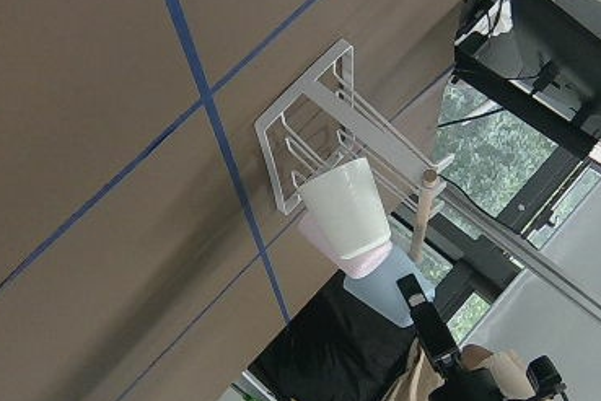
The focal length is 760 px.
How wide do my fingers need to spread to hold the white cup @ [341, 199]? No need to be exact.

6 centimetres.

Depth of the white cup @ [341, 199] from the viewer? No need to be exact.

71 centimetres.

